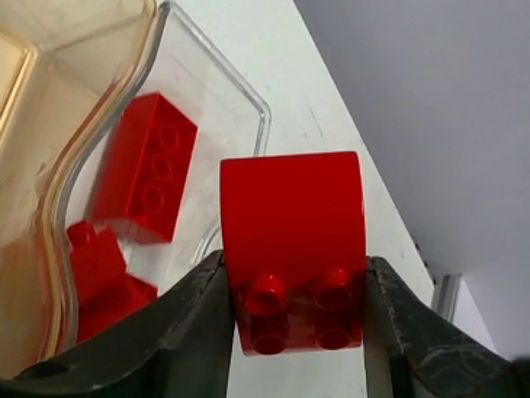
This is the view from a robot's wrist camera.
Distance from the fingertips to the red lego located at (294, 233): 2.1 centimetres.
